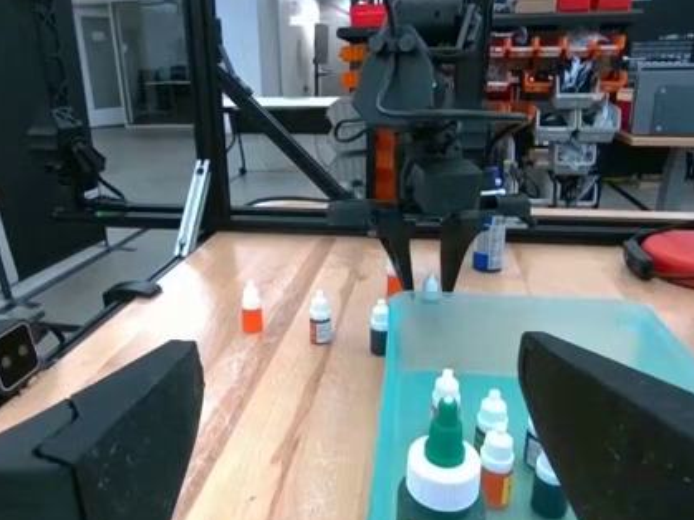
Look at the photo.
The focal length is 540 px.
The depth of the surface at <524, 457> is 34 centimeters.
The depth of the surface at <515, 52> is 196 centimeters.
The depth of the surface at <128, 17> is 416 centimeters.
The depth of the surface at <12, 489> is 5 centimeters.
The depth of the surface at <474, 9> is 47 centimeters.
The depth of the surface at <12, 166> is 239 centimeters.
